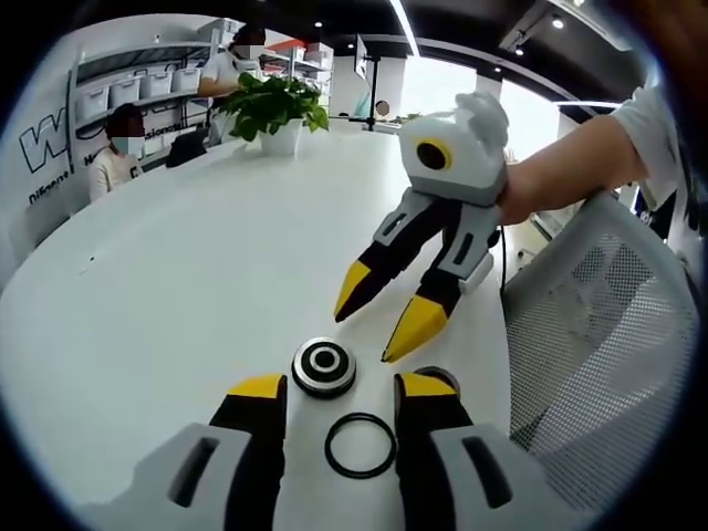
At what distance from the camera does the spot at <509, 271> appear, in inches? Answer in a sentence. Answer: The camera is separated from the spot at <509, 271> by 60.7 inches.
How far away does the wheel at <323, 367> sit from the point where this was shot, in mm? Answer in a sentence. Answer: The distance from the camera to the wheel at <323, 367> is 141 millimetres.
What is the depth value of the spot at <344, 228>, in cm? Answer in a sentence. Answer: Along the camera's viewing axis, the spot at <344, 228> is 32.2 centimetres out.
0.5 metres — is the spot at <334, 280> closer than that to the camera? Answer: yes
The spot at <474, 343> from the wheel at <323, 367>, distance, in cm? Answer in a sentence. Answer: The spot at <474, 343> and the wheel at <323, 367> sit about 13.7 centimetres from each other.
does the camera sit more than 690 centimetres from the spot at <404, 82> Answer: no
